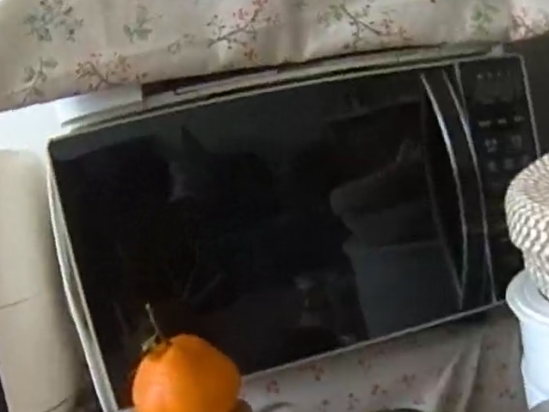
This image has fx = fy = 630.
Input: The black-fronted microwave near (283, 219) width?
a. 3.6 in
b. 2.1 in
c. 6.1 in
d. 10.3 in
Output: d
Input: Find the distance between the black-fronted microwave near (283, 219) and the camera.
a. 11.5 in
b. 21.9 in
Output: b
